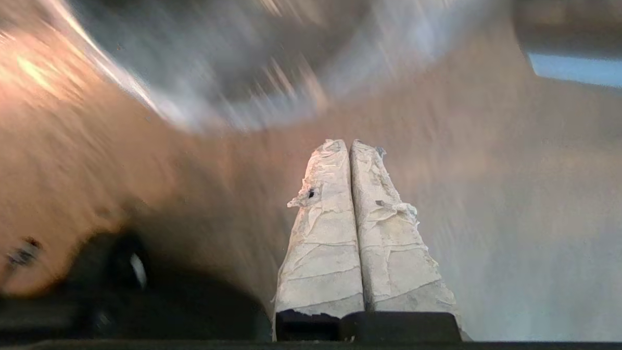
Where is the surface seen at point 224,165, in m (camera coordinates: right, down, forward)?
(-0.139, -0.015, 0.545)

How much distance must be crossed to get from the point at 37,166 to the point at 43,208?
77 millimetres

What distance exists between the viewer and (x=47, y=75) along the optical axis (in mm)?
479

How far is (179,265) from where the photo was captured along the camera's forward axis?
61.8 centimetres

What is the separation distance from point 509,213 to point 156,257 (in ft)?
2.12

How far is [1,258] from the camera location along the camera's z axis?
1.944ft

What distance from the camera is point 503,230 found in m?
0.62

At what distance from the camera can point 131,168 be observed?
0.54 meters

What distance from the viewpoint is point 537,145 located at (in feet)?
1.83

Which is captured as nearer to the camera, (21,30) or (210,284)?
(21,30)

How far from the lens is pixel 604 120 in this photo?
54.6 centimetres

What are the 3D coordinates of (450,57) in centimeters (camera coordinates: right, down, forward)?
(20.9, -17.6, 49.5)

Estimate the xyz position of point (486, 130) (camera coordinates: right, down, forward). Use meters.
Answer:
(0.290, -0.072, 0.544)

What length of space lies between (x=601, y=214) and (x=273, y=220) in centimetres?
61.4

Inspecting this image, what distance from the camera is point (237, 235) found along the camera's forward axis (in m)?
0.60

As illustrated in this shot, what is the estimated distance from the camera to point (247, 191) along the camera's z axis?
1.853ft

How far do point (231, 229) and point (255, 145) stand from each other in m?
0.16

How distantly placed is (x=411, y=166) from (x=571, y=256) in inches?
15.33

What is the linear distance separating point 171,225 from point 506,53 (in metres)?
0.61
